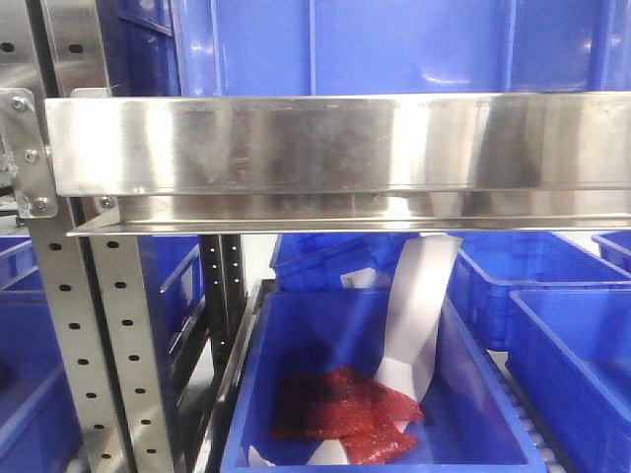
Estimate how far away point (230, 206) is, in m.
0.389
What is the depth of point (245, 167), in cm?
35.0
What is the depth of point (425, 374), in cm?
93.9
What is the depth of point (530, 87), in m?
0.350
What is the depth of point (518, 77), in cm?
35.0
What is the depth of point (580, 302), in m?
0.984
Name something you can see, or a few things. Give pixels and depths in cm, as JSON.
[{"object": "blue bin", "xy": [312, 260], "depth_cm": 100.1}, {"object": "blue bin", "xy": [34, 385], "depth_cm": 99.3}, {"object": "blue bin", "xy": [486, 266], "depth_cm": 142.9}, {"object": "blue bin behind post", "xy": [176, 291], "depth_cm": 111.1}, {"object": "steel perforated upright post", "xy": [128, 308], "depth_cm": 55.3}, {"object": "blue bin", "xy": [571, 356], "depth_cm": 76.1}]
